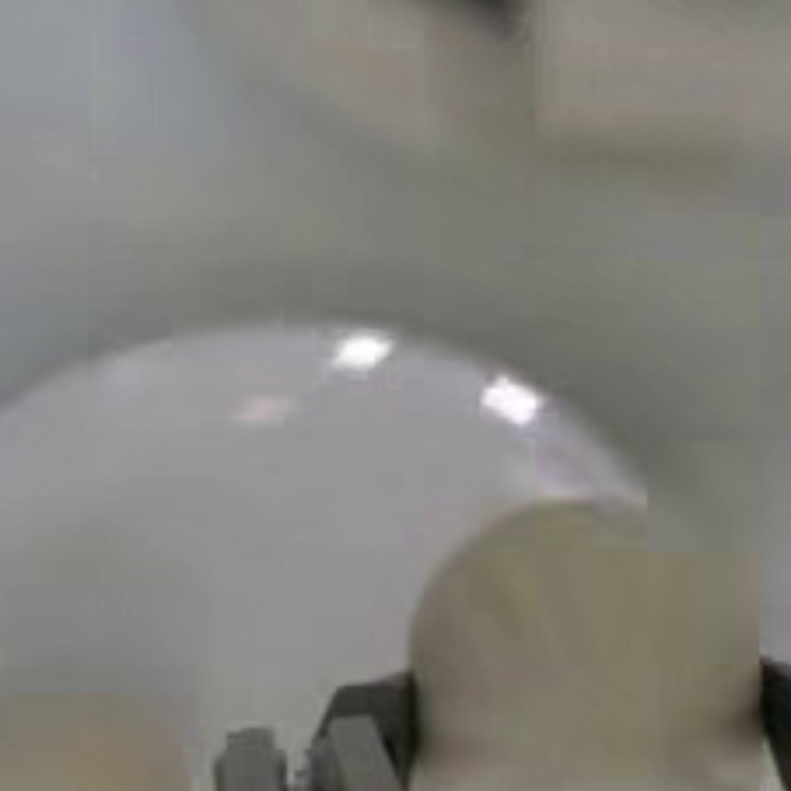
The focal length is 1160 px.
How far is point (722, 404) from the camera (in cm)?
44.8
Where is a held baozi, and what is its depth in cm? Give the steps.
Position in the image: (582, 656)
Edges: (411, 657), (757, 650)
Apparent span = sqrt((757 - 411)**2 + (657 - 650)**2) = 346 px
Real span ~ 6.8 cm
Depth = focal length * real span / apparent span = 1160 * 6.8 / 346 = 22.8 cm
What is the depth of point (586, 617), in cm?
22.6
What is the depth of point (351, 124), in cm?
40.5
